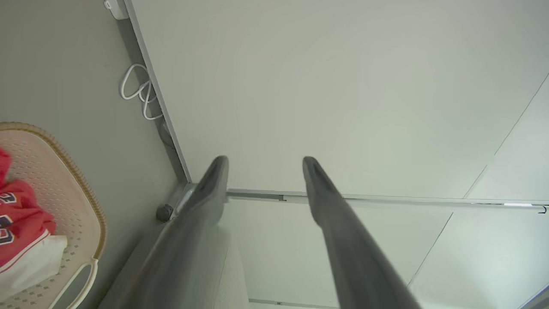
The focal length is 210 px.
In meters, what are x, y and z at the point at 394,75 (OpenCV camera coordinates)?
(0.348, -0.211, 0.605)

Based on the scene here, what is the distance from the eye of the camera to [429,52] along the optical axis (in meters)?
0.561

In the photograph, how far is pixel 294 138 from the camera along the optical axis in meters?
0.764

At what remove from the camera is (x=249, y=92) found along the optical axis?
2.223ft

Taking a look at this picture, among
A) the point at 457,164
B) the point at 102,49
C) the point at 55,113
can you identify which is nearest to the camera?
the point at 55,113

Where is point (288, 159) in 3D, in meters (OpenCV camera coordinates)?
(0.055, 0.047, 0.824)

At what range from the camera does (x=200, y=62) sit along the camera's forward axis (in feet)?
2.078

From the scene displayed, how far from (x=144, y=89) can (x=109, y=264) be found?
56.4 cm

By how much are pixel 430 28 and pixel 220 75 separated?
0.595 m

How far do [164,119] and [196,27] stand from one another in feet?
1.363

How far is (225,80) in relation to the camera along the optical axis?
66.0cm

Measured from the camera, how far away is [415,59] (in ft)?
1.889

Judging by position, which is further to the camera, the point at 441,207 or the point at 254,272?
the point at 254,272

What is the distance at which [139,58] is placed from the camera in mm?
703

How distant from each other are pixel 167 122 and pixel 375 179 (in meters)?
0.834

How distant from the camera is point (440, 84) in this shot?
0.605m

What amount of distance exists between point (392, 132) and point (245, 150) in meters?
0.527

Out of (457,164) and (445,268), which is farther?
(445,268)

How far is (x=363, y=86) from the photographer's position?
63.4 centimetres

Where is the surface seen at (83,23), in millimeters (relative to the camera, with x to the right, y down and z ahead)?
(-486, -316, 502)

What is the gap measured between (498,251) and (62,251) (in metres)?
1.641

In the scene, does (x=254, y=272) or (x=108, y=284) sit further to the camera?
(x=254, y=272)

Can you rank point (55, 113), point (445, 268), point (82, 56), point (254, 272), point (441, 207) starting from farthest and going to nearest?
point (254, 272) > point (445, 268) > point (441, 207) > point (82, 56) > point (55, 113)
